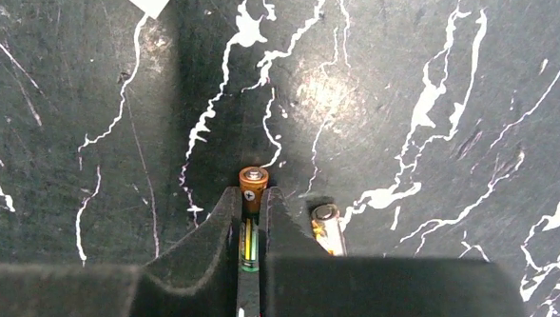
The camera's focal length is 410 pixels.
Query: Is pixel column 229, row 108 out past 0.06 m from the camera? Answer yes or no.
Result: Yes
Query: Say how far pixel column 229, row 108 is from pixel column 158, row 179. In m, please. No need to be exact.
Result: 0.04 m
Query: Is the distance from the camera to pixel column 199, row 208 smaller than the distance from the camera to pixel column 362, row 15? Answer yes or no.
Result: No
Query: Depth estimate for pixel column 415, row 53, please. In m, please. No need to be exact.
Result: 0.13 m
